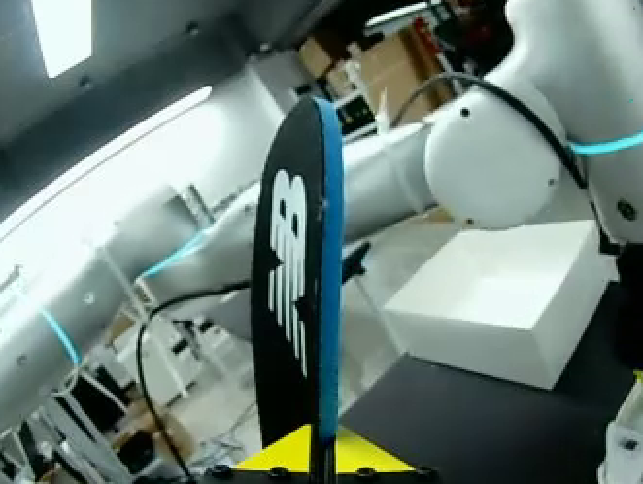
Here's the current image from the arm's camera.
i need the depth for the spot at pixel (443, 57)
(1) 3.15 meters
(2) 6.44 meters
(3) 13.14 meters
1
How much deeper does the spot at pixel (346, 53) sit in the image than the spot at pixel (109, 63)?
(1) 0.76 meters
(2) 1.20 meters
1
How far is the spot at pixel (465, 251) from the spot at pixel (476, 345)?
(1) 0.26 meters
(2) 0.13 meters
1
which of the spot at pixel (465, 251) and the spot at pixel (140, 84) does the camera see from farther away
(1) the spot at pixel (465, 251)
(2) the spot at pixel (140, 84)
2
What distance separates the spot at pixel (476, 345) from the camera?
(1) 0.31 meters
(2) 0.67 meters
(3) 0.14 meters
2
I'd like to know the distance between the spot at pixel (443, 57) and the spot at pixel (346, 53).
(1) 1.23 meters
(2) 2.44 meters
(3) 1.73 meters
3
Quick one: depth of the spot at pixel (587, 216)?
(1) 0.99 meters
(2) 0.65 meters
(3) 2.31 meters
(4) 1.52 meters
3
